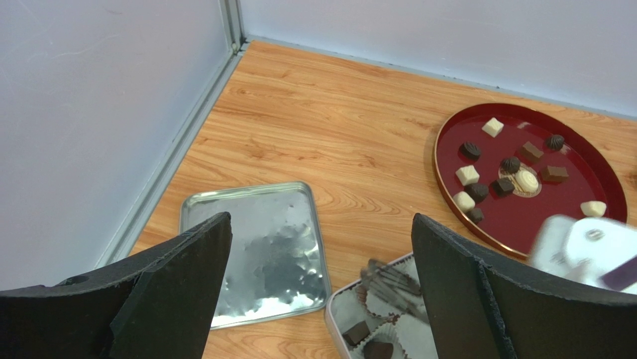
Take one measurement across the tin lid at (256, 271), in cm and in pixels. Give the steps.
True span ≈ 19.0 cm
Edge pixels: (242, 187), (265, 320)
Apparent span = sqrt((265 - 242)^2 + (320 - 187)^2) = 135 px
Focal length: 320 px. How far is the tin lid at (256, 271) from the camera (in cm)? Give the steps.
Distance from the camera = focal length * true span / apparent span = 320 * 19.0 / 135 = 45.0 cm
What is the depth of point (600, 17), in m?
0.522
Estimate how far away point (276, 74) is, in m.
0.627
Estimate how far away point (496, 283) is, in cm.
7.7
